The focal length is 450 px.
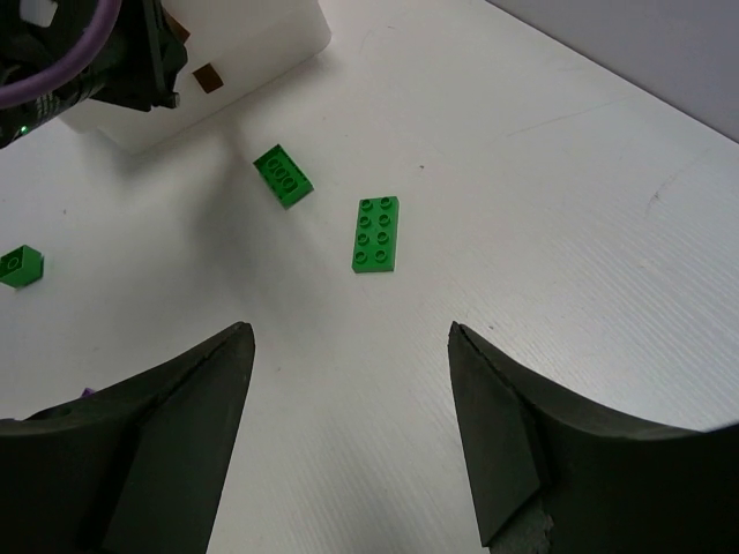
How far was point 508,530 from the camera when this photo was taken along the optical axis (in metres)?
0.089

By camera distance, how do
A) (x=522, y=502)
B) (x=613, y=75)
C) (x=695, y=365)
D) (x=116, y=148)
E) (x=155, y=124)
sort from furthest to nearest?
(x=116, y=148) > (x=155, y=124) > (x=613, y=75) > (x=695, y=365) > (x=522, y=502)

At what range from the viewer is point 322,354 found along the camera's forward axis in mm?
335

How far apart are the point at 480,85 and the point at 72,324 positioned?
440 mm

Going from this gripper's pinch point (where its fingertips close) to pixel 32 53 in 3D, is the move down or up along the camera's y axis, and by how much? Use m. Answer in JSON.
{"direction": "up", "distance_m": 0.114}

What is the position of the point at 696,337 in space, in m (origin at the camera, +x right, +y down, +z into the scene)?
(0.195, 0.032, 0.266)

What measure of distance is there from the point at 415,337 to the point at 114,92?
265mm

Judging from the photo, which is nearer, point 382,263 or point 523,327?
point 523,327

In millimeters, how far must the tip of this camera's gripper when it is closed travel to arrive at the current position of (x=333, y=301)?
203

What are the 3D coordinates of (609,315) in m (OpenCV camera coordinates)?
(0.152, 0.020, 0.286)

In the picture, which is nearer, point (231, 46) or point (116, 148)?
point (231, 46)

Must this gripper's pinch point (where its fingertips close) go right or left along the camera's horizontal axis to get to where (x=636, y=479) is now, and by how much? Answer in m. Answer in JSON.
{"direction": "right", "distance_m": 0.036}

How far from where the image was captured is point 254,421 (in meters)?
0.328

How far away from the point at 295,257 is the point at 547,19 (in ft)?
1.004

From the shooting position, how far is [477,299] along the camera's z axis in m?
0.317

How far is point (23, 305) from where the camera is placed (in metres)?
0.460

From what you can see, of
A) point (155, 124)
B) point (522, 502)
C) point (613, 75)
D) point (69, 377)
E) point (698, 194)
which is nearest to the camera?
point (522, 502)

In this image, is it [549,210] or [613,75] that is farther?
[613,75]

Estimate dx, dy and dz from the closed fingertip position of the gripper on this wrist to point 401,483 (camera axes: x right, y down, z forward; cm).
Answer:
(2.6, 10.8, 13.1)

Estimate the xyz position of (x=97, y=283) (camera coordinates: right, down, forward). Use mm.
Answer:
(-268, 0, 441)

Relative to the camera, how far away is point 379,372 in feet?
1.037

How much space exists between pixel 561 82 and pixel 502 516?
1.251 ft

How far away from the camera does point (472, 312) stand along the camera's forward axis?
1.031ft

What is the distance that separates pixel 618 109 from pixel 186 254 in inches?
15.25

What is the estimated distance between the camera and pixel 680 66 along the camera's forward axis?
31.4 centimetres

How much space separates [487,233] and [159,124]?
0.384m

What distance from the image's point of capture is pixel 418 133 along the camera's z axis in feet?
1.308
